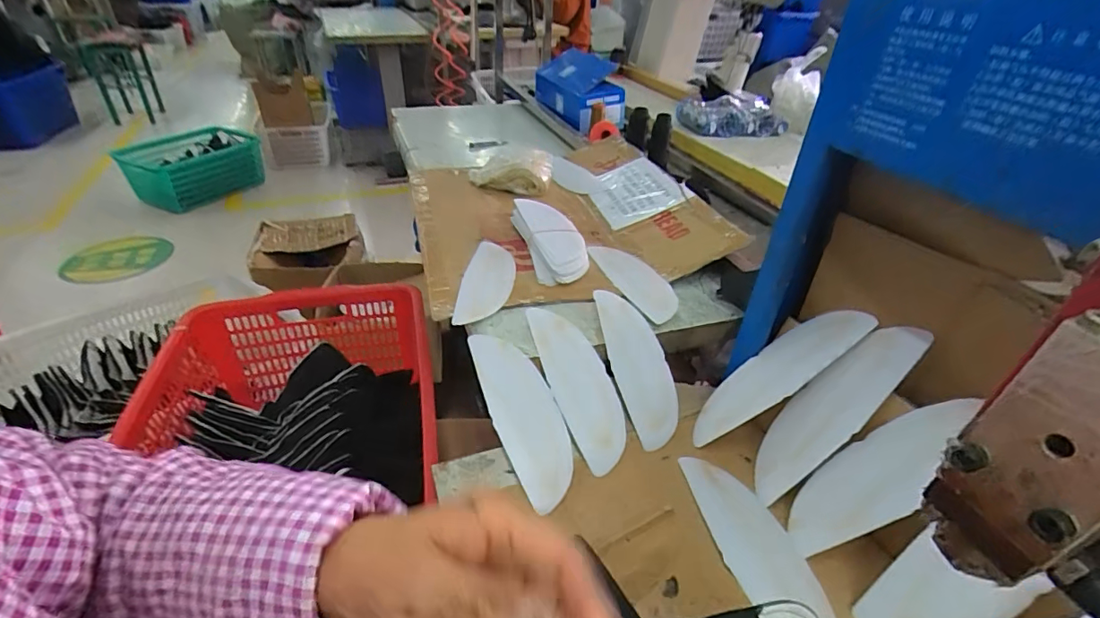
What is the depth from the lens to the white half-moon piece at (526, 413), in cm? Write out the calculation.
Edge pixels: (475, 334), (553, 510)
True size parallel to the image plane ~ 21.9 cm
Size in the image = sqrt((553 - 475)**2 + (510 - 334)**2) = 193 px
Focal length ~ 510 px
Distance from the camera = focal length * true size / size in the image = 510 * 21.9 / 193 = 57.9 cm
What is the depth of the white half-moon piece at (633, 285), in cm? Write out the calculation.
Edge pixels: (591, 246), (669, 320)
True size parallel to the image plane ~ 16.0 cm
Size in the image = sqrt((669 - 591)**2 + (320 - 246)**2) = 108 px
Distance from the camera = focal length * true size / size in the image = 510 * 16.0 / 108 = 75.6 cm
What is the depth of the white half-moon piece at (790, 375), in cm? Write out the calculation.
Edge pixels: (693, 444), (867, 314)
True size parallel to the image plane ~ 23.9 cm
Size in the image = sqrt((867 - 693)**2 + (444 - 314)**2) = 217 px
Distance from the camera = focal length * true size / size in the image = 510 * 23.9 / 217 = 56.2 cm
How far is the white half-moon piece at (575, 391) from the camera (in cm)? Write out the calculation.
Edge pixels: (535, 308), (611, 469)
True size parallel to the image plane ~ 21.5 cm
Size in the image = sqrt((611 - 535)**2 + (469 - 308)**2) = 178 px
Distance from the camera = focal length * true size / size in the image = 510 * 21.5 / 178 = 61.6 cm
